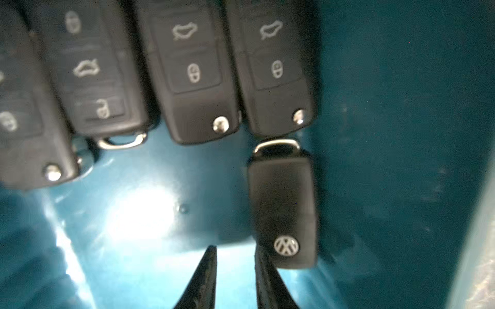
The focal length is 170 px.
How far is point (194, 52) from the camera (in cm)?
6.5
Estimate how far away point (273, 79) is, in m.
0.07
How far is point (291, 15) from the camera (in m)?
0.07
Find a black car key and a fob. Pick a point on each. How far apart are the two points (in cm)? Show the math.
Black car key: pixel (183, 34), depth ~ 6.3 cm
Fob: pixel (281, 179), depth ~ 8.1 cm
Difference in the image plane ~ 6.5 cm
Depth difference = 8.1 - 6.3 = 1.8 cm
Total distance = sqrt(difference in the image plane**2 + depth difference**2) = sqrt(6.5**2 + 1.8**2) = 6.7 cm
